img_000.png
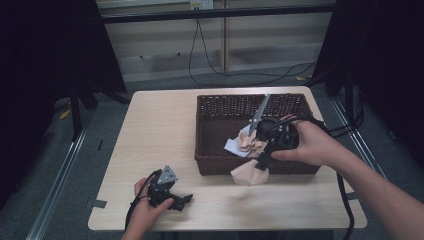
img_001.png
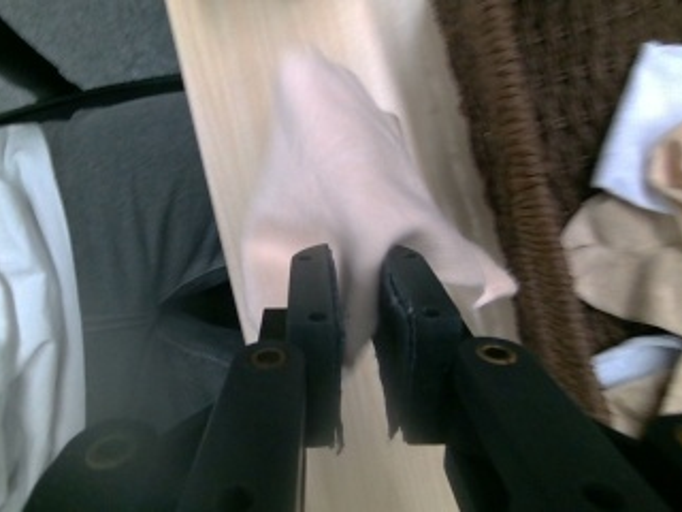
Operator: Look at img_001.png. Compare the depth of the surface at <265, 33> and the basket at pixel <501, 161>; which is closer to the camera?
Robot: the basket at pixel <501, 161>
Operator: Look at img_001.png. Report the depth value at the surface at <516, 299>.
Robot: roughly 26.7 cm
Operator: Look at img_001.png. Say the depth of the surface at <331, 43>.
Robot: roughly 29.0 cm
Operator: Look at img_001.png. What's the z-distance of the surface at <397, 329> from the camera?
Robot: roughly 8.6 cm
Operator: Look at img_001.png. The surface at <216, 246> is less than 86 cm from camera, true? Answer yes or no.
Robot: yes
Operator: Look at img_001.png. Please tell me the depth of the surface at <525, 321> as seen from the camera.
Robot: roughly 25.4 cm
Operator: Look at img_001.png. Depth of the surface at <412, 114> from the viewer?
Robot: roughly 28.5 cm
